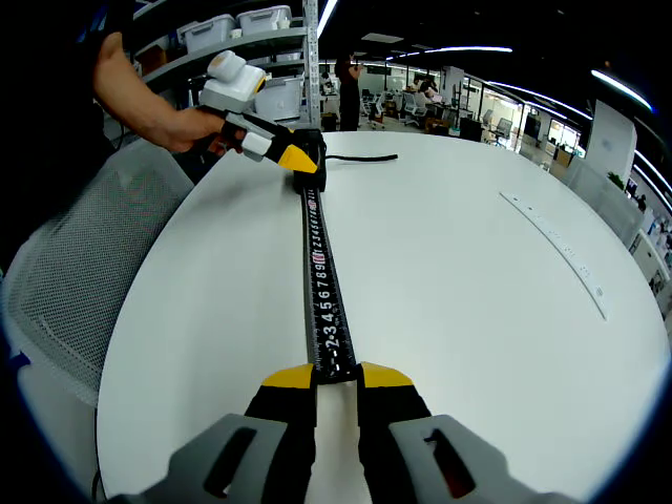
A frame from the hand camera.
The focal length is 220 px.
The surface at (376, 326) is 0.0 centimeters above the table.
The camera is 14.2 centimeters above the table.
